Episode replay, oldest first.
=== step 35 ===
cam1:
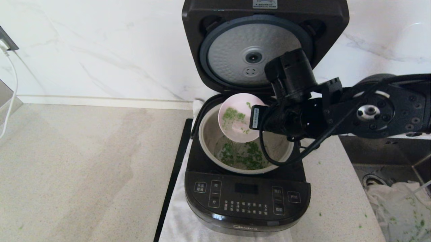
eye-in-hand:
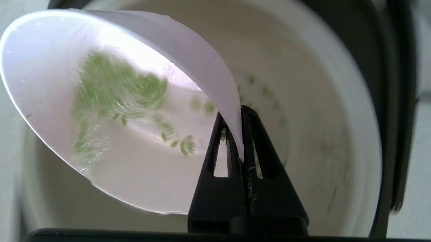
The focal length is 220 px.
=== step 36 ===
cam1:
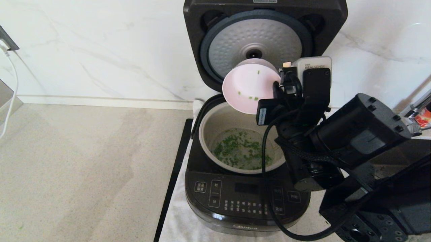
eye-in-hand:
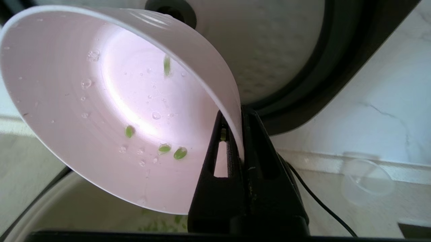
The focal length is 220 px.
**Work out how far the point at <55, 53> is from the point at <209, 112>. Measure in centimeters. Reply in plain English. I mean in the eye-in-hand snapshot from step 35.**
Around 9.4 cm.

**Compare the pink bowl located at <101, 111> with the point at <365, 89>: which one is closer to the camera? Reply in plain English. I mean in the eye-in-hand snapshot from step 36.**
I'd say the pink bowl located at <101, 111>.

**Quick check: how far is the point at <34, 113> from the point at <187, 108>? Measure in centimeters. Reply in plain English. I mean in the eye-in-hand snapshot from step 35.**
About 8.9 cm apart.

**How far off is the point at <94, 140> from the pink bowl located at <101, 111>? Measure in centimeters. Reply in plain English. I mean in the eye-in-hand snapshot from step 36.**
It's about 2.2 cm.

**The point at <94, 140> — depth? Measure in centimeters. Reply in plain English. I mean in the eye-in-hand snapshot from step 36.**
That's 15.2 cm.

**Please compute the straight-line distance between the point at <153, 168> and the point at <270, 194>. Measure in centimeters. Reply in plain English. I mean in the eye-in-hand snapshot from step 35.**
My estimate is 10.7 cm.

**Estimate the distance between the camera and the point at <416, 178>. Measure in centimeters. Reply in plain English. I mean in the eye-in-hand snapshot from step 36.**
I'd estimate 50.4 cm.

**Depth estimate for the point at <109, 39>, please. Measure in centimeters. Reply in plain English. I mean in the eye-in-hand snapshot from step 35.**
About 12.6 cm from the camera.

